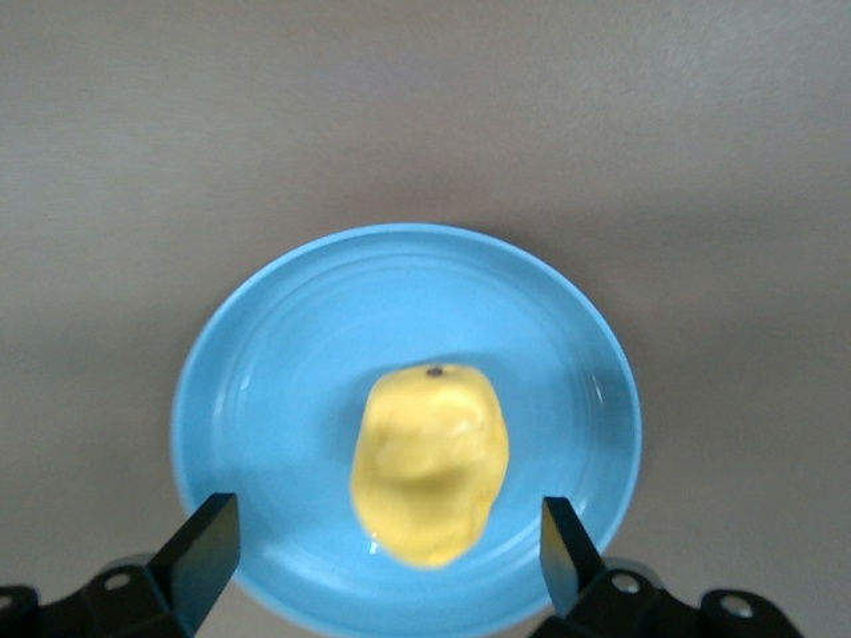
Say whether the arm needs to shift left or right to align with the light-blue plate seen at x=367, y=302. Left
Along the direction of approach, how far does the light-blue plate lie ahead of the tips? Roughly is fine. Roughly 6 cm
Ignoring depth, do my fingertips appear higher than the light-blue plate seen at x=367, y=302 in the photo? No
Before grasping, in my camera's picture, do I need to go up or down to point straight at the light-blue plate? Up
